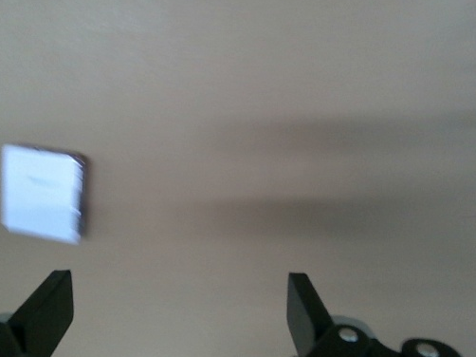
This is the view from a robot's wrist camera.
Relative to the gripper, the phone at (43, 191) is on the left.
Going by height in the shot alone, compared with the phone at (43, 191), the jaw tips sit lower.
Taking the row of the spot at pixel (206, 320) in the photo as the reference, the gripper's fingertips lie above it.
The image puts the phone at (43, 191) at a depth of 0.348 m.
